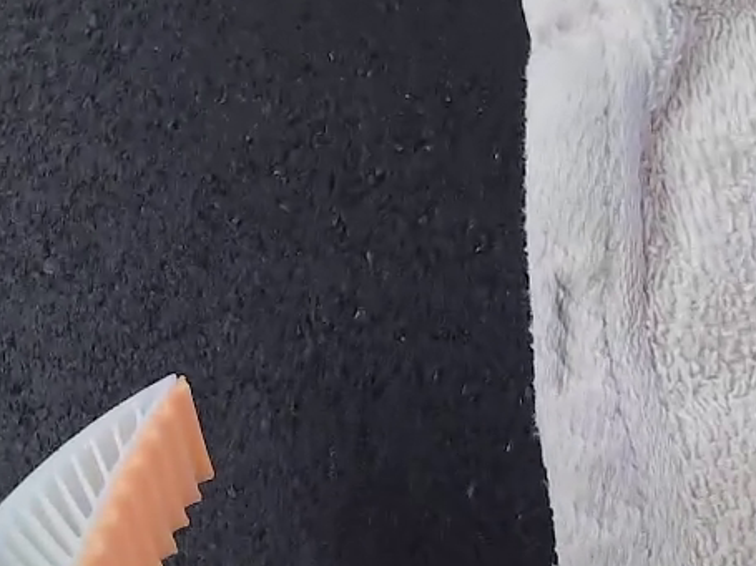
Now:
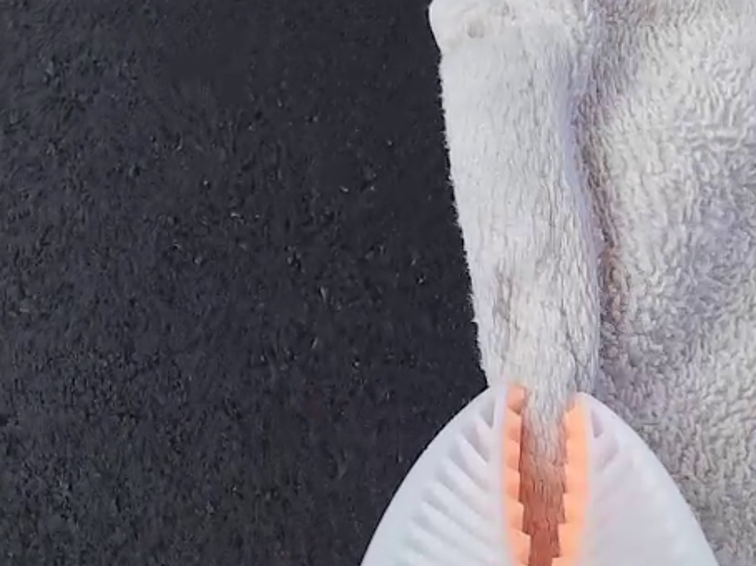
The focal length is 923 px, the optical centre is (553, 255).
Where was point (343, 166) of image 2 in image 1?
[398, 122]
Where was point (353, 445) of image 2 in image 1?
[393, 429]
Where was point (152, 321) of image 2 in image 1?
[181, 285]
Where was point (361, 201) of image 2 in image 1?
[417, 160]
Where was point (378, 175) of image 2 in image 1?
[436, 133]
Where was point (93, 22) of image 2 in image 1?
out of view
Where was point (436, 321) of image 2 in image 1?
[494, 293]
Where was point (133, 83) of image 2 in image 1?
[178, 35]
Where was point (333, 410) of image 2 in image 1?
[373, 389]
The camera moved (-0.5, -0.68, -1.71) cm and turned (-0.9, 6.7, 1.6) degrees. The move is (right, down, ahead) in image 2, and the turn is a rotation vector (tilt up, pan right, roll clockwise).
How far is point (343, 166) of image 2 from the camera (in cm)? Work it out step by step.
Match in image 1: (398, 122)
Lens distortion: small
Corrected for the turn = (398, 122) rotated by (0.9, -6.7, -1.6) degrees = (280, 109)
Parallax in x = 280 - 343 = -63 px
Pixels from centre = 280 - 553 = -273 px
Depth = (focal length × move right - pixels from centre × move ahead) / parallax = (923 × (-0.5) - (-273) × (-1.71)) / (-63) = (-461.5 - 466.83) / (-63) = -928.33 / (-63) = 14.7 cm
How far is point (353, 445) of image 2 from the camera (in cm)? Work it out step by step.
Match in image 1: (393, 429)
Lens distortion: too large to triangulate
Depth by eye ≈ 14.4 cm
